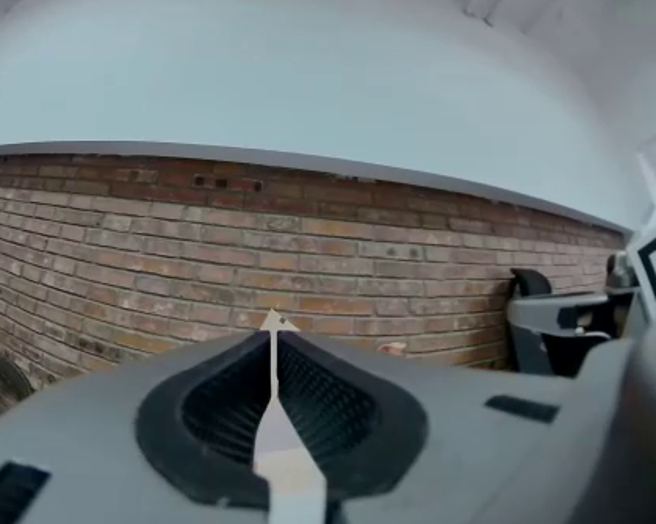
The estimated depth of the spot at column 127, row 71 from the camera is 44.6 cm.
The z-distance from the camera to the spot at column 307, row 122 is 60.0 cm.
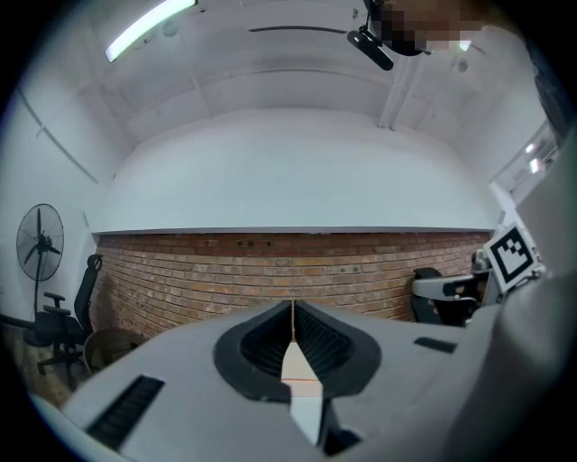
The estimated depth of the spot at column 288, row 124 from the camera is 118.4 cm.
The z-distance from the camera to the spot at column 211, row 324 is 6.1 cm.
